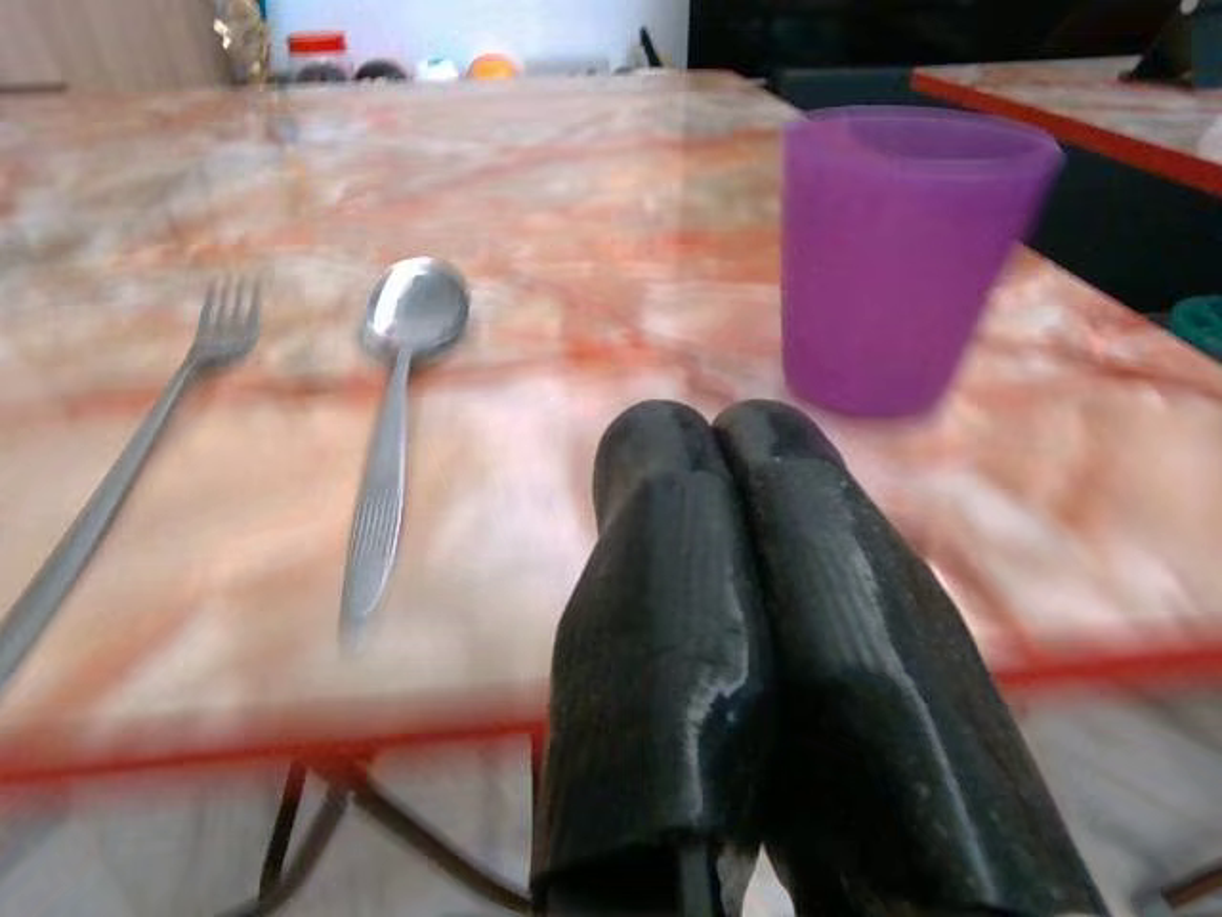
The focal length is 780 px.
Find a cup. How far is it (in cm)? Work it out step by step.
Location: (896, 251)
Edges: (781, 262), (1005, 262)
Size in pixels = 1005 − 781 = 224 px
Actual size ≈ 6.2 cm
Depth = focal length × actual size ÷ size in pixels = 780 × 6.2 ÷ 224 = 21.6 cm
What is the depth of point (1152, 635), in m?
0.166
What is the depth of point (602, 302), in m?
0.318
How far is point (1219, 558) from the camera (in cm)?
18.4
